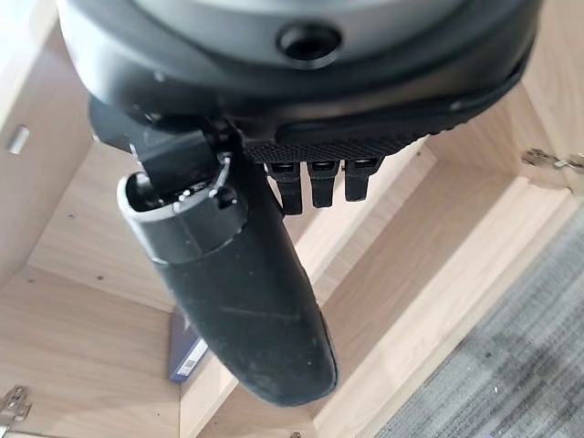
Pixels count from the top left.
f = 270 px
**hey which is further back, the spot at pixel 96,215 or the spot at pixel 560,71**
The spot at pixel 96,215

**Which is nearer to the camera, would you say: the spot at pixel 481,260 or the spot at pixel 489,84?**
The spot at pixel 489,84

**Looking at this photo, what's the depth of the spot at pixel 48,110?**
About 319 millimetres

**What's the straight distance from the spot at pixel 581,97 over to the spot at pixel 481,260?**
About 314 millimetres

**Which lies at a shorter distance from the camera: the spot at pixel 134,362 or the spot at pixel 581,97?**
The spot at pixel 581,97

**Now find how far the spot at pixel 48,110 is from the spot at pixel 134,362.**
About 434 millimetres

